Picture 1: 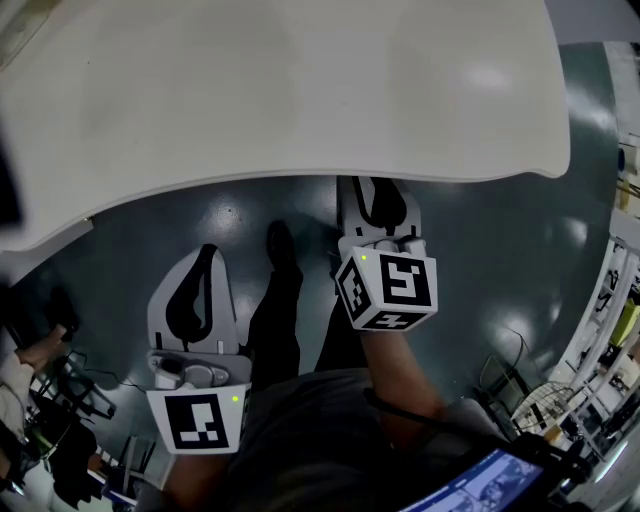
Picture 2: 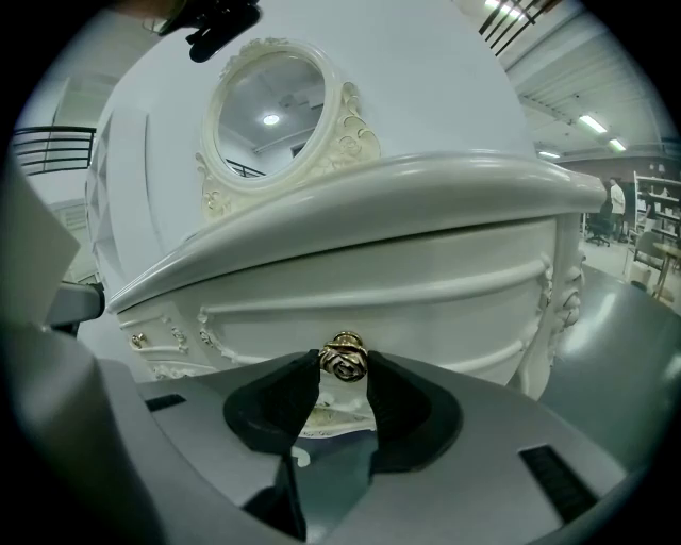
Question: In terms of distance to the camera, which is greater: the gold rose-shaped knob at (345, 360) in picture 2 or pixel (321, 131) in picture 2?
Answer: Pixel (321, 131) in picture 2.

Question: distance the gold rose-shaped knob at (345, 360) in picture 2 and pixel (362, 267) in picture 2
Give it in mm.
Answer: ~57mm.

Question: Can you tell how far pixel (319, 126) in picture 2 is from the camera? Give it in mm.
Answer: ~361mm.

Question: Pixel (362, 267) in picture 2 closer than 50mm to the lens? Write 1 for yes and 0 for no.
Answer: 0

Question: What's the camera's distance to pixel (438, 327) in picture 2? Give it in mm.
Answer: ~89mm.

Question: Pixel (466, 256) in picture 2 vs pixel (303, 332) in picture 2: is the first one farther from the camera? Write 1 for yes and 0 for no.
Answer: 0

